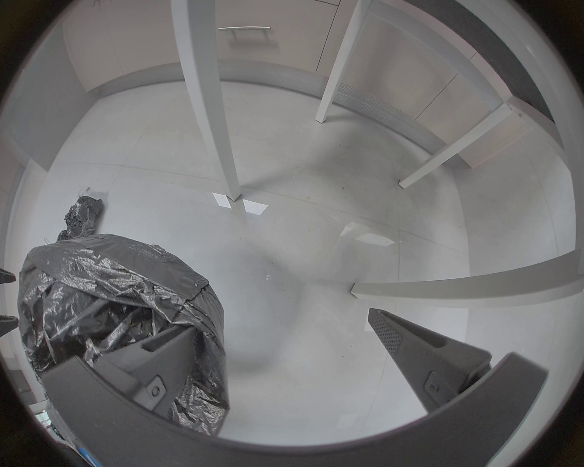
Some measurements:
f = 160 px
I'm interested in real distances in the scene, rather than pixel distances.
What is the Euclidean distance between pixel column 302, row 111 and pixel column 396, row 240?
Around 485 mm
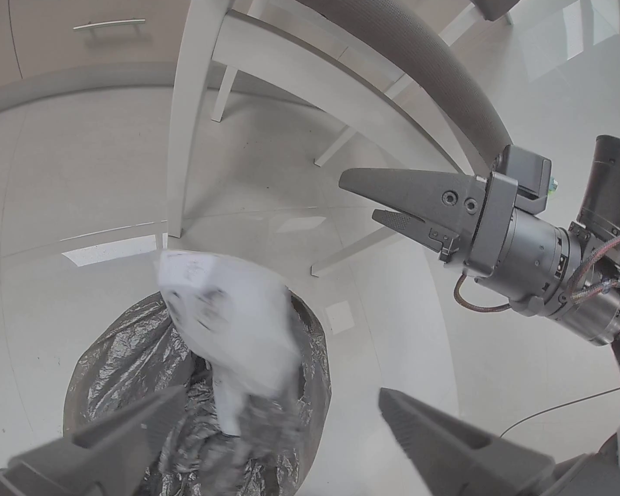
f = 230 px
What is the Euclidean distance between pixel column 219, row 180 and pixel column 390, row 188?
Around 474 mm
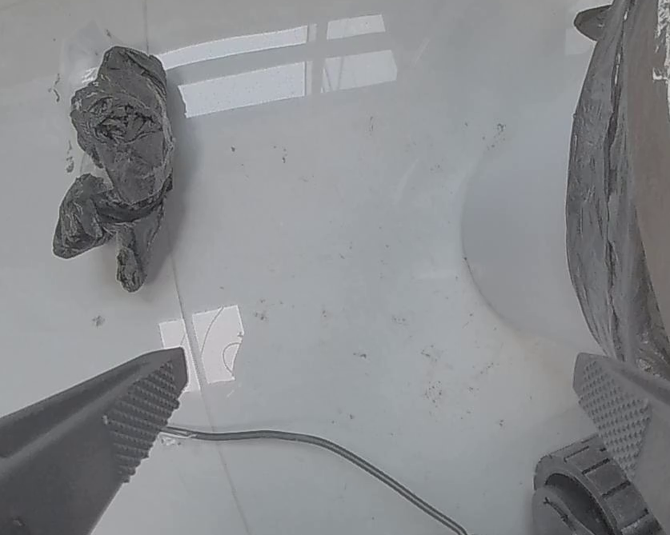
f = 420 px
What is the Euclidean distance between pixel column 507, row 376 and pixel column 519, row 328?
Around 43 mm
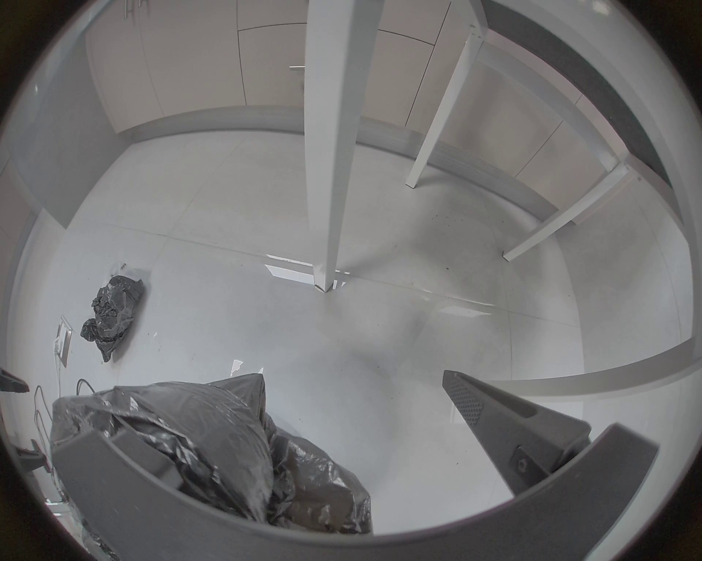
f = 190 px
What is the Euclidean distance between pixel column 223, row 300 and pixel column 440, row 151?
Around 679 mm
